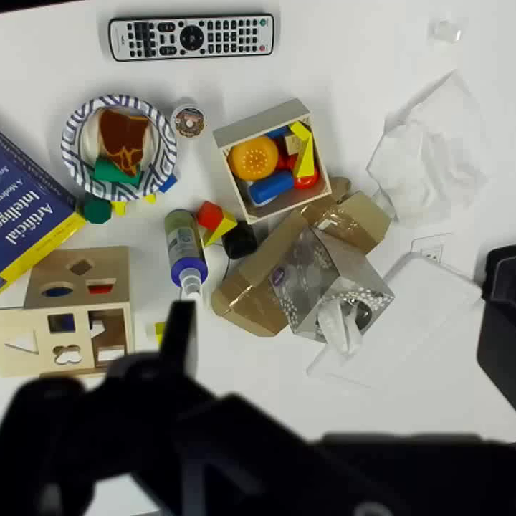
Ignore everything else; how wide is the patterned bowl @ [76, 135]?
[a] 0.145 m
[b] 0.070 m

a

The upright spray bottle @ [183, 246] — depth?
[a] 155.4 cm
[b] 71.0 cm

b

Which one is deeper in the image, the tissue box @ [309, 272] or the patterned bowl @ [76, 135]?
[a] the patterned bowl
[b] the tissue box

b

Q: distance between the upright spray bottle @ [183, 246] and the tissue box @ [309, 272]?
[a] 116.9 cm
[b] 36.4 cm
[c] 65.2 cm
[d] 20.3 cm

d

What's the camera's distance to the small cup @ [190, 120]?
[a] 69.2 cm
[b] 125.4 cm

a

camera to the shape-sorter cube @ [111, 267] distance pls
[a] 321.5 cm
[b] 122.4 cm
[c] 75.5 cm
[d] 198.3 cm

c

